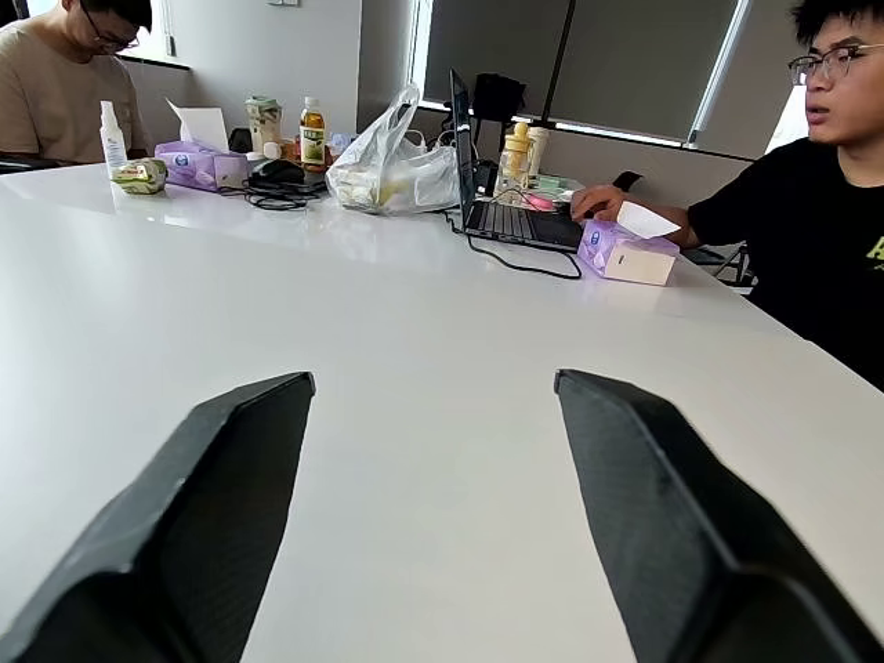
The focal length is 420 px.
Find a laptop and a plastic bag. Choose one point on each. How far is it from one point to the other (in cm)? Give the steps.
Laptop: pixel (499, 221), depth ≈ 82.8 cm
Plastic bag: pixel (384, 173), depth ≈ 78.4 cm
Difference across the image ≈ 23.3 cm
Depth difference = 82.8 - 78.4 = 4.4 cm
Total distance = √(difference across the image² + depth difference²) = √(23.3² + 4.4²) = 23.7 cm
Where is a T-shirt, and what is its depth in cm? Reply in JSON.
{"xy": [53, 95], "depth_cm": 108.0}
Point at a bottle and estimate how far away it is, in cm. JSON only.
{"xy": [311, 118], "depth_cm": 97.4}
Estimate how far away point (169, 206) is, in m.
0.61
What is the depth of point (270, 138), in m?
1.16
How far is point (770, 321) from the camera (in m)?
0.61
